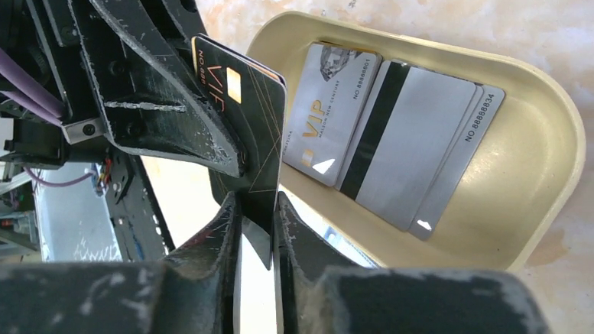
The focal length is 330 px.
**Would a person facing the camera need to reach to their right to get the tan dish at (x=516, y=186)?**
No.

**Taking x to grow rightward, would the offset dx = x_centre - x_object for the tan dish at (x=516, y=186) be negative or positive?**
Negative.

